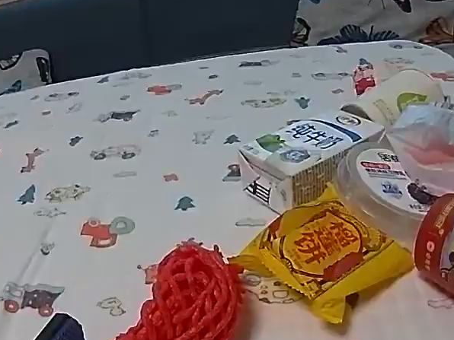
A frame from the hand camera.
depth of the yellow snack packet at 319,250 About 26.7 centimetres
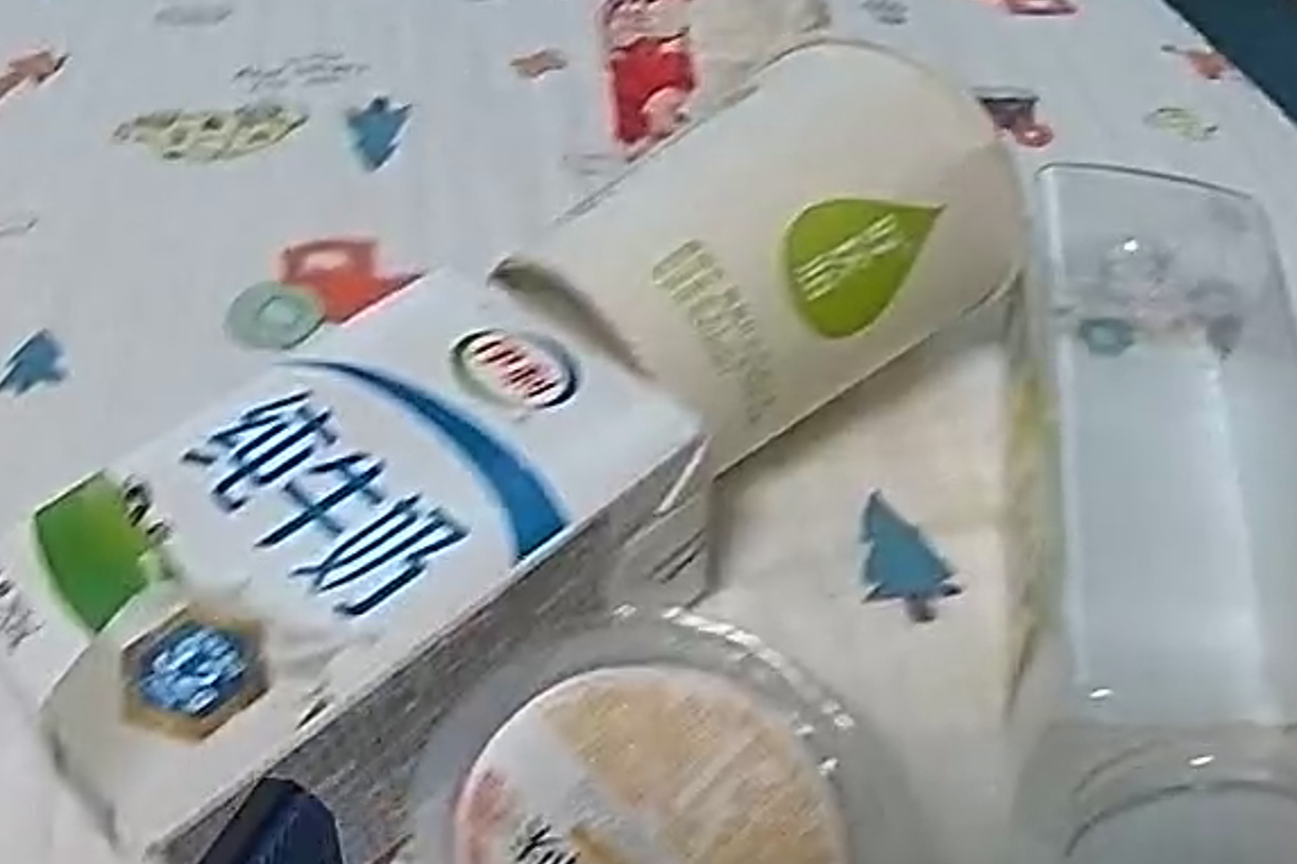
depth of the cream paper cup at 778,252 About 23.5 centimetres
